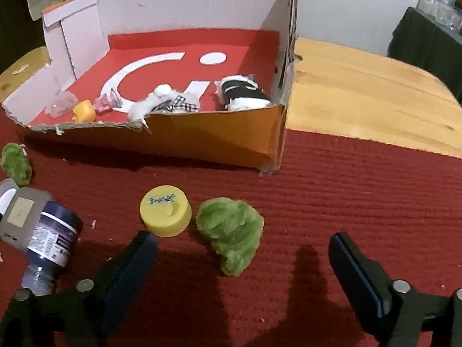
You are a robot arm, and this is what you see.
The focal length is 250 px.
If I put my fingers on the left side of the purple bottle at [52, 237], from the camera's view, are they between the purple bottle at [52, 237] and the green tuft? no
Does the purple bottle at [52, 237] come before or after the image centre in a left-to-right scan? before
